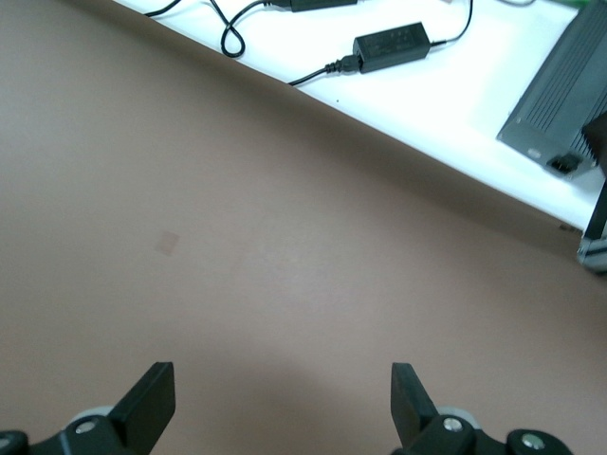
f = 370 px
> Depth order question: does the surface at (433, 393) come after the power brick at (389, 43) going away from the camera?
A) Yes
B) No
B
